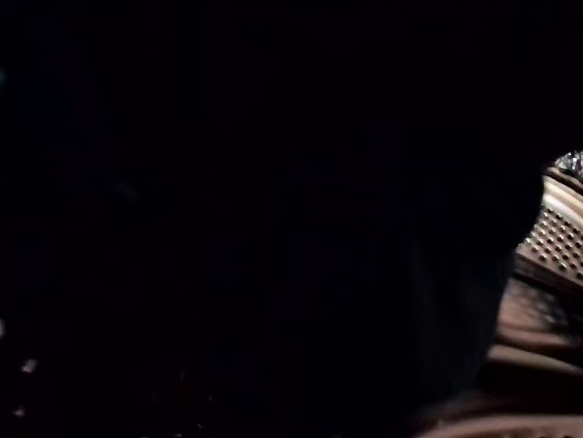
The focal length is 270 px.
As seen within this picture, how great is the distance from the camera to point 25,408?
72 mm

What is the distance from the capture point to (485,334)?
0.10 m

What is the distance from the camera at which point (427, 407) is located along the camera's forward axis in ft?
0.32

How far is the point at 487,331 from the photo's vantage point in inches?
3.91

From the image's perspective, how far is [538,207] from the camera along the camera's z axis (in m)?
0.09

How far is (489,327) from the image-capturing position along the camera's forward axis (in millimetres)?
99

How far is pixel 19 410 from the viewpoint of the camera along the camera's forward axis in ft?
0.24
